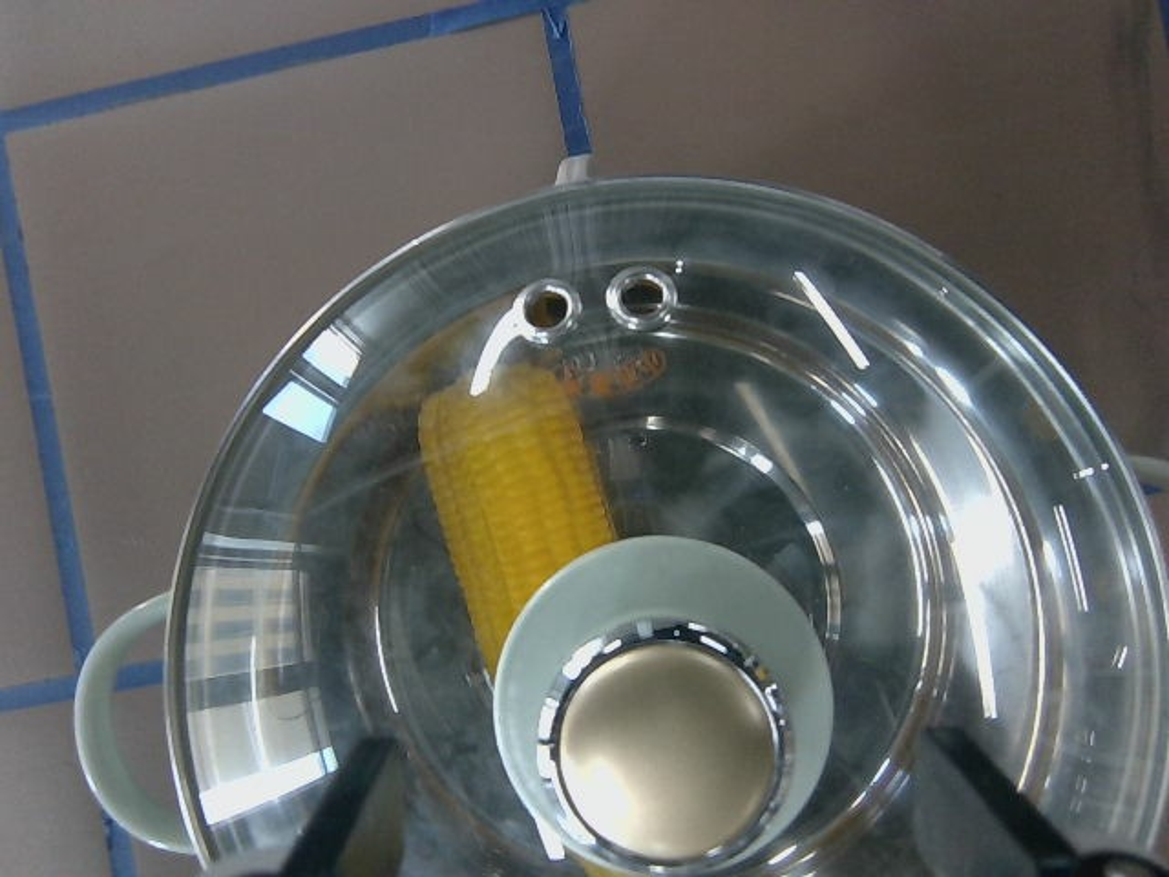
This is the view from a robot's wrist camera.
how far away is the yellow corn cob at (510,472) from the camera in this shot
about 24.5cm
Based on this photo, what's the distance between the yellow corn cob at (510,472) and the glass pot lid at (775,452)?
about 9.5cm
